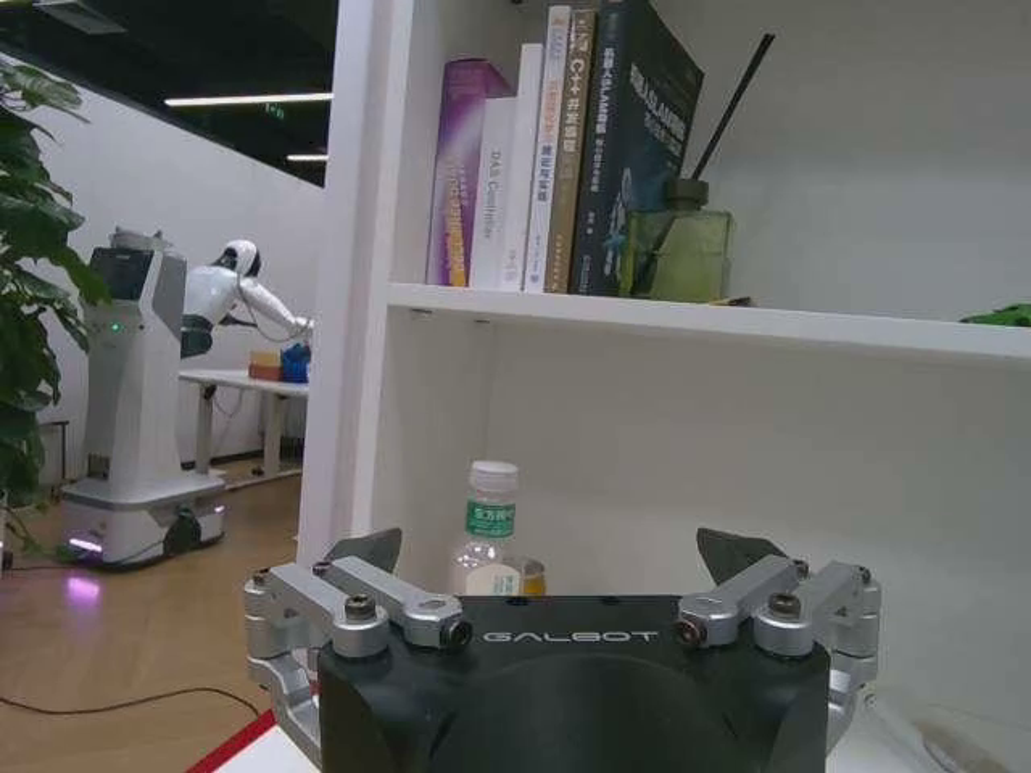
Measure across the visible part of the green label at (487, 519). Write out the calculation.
Real span ≈ 3.6 cm
Opposite edges: (468, 518), (513, 522)
Span in the image = √((513 − 468)² + (522 − 518)²) = 45 px
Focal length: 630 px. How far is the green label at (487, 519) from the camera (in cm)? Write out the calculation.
Depth = focal length × real span / span in the image = 630 × 3.6 / 45 = 50.4 cm
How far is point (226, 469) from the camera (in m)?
4.17
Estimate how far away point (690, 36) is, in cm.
64.6
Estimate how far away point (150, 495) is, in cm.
252.0
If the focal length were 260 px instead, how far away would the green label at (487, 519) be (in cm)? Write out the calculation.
Depth = focal length × real span / span in the image = 260 × 3.6 / 45 = 20.8 cm
